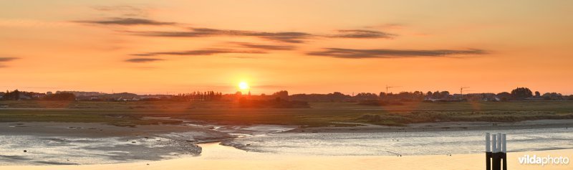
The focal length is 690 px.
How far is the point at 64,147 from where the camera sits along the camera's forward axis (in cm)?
4288

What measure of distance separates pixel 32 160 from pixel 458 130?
48.2m

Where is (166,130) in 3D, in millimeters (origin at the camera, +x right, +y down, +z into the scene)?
(-10404, 3913, 60031)

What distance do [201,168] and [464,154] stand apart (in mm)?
17553

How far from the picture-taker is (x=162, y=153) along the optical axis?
135 ft

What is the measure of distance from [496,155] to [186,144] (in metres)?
25.9

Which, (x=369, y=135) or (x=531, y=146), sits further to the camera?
(x=369, y=135)

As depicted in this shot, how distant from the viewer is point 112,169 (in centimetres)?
3294

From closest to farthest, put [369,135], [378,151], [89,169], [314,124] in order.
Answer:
[89,169] < [378,151] < [369,135] < [314,124]

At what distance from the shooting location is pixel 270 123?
78062 mm

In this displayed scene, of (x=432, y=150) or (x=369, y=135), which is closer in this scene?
(x=432, y=150)

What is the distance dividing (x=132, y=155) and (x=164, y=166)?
17.1 feet

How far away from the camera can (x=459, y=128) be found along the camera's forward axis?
74.8 metres

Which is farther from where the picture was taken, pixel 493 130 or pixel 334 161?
pixel 493 130

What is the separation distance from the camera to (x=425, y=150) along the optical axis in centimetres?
4541

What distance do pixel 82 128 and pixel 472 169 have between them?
1481 inches

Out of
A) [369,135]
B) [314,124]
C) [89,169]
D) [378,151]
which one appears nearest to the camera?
[89,169]

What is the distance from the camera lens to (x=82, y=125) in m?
63.5

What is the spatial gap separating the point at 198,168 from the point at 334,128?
3724 cm

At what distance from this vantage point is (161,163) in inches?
1423

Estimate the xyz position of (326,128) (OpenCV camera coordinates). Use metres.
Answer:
(3.96, 4.35, 68.88)

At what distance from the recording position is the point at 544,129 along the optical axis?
7506cm

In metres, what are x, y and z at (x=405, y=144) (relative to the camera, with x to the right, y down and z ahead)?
(8.69, 4.36, 50.75)
